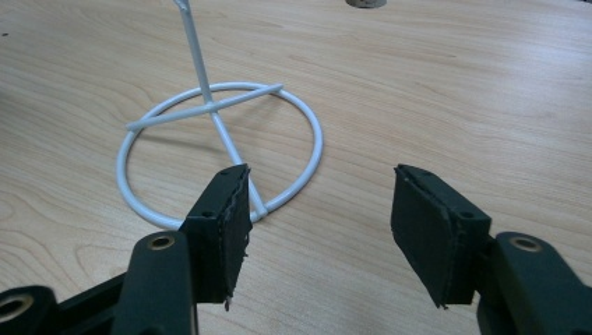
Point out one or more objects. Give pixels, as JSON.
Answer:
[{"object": "white wire display stand", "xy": [228, 143]}]

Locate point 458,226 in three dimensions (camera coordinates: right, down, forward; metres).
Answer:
(0.037, 0.013, 0.068)

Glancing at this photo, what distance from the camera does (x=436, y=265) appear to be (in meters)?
0.076

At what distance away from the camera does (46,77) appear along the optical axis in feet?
0.894

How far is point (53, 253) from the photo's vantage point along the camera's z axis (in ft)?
0.517

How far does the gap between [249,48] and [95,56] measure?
151 millimetres

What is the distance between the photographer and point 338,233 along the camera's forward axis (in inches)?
6.29

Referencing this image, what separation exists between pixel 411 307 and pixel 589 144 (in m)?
0.170

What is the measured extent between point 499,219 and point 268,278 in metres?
0.125

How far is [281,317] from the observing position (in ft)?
0.438

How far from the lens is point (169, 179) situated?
0.188 m

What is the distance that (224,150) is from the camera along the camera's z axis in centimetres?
20.4

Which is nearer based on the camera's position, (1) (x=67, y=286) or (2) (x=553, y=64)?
(1) (x=67, y=286)

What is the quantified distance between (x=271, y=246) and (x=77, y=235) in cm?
10.7

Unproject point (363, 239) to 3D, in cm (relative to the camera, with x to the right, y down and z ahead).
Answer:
(3.5, 3.7, 15.7)

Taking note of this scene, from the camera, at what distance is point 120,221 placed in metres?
0.169

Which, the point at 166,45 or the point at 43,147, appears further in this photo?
the point at 166,45

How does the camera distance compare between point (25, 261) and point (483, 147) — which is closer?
point (25, 261)
